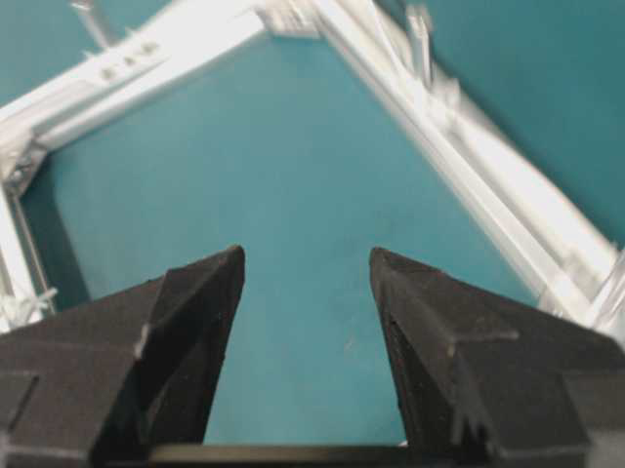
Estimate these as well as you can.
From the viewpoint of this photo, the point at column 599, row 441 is 77 millimetres away.
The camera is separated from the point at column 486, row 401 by 78 millimetres.
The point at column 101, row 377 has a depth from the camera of 81 millimetres.
